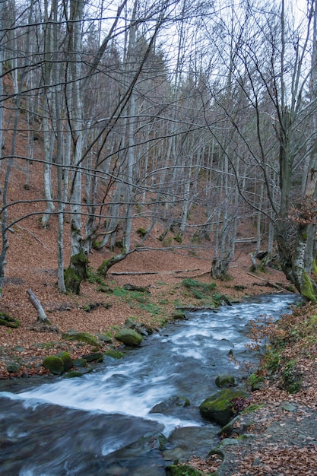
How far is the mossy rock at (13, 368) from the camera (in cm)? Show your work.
Opposite edges: (6, 368), (20, 368)
True size ~ 25.8 cm
Apparent size = 20 - 6 = 14 px
Focal length ~ 360 px
Distance = focal length * true size / apparent size = 360 * 25.8 / 14 = 663.4 cm
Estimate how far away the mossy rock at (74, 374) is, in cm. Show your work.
Opposite edges: (65, 375), (82, 374)
True size ~ 36.1 cm
Apparent size = sqrt((82 - 65)**2 + (375 - 374)**2) = 17 px
Distance = focal length * true size / apparent size = 360 * 36.1 / 17 = 764.5 cm
